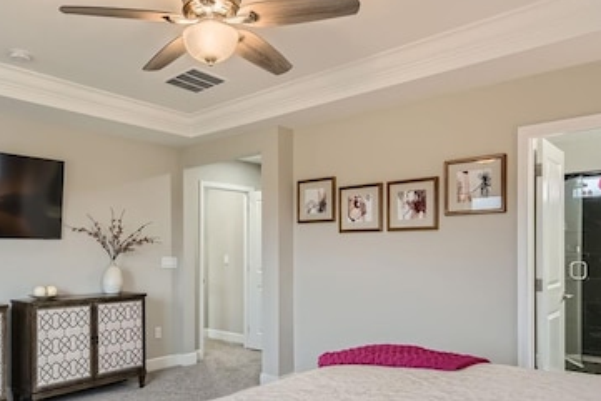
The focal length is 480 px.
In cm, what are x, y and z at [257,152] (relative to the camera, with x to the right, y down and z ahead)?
(-44, -45, 471)

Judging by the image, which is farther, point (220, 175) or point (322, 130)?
point (220, 175)

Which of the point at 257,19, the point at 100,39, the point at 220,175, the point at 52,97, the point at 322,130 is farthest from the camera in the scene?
the point at 220,175

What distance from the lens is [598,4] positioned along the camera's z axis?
289 centimetres

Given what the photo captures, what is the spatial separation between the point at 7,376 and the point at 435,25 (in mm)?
3914

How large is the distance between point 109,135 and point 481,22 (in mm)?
3322

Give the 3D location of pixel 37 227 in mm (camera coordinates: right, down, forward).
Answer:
(-2286, 225, 3905)

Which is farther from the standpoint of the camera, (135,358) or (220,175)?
(220,175)

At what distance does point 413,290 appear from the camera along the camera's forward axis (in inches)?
153

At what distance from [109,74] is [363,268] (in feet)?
8.39

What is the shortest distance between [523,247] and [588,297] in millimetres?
3030

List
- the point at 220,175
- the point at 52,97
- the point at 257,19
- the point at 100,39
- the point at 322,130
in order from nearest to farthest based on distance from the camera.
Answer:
the point at 257,19
the point at 100,39
the point at 52,97
the point at 322,130
the point at 220,175

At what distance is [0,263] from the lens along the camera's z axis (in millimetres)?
3705

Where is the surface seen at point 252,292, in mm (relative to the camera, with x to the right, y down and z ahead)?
(-665, 1237, 6355)

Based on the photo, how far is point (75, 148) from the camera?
14.4ft

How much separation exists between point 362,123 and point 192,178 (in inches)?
83.8

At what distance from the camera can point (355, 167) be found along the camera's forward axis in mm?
4307

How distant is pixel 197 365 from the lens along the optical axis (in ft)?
16.8

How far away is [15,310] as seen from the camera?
11.9 ft

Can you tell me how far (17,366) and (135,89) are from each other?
2.49m

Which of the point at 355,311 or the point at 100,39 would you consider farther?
the point at 355,311

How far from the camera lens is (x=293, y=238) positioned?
461 cm

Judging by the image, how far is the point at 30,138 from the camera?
13.2 ft
